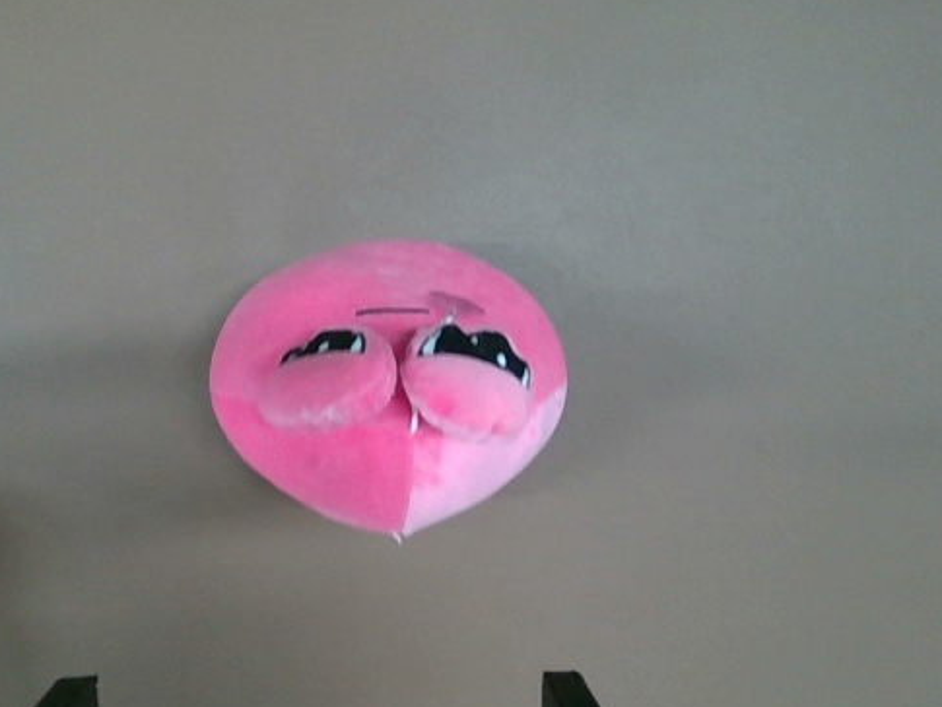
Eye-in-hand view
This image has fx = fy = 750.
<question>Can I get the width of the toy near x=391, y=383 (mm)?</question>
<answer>About 158 mm.</answer>
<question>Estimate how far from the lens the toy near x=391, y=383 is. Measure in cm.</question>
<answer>About 30.0 cm.</answer>
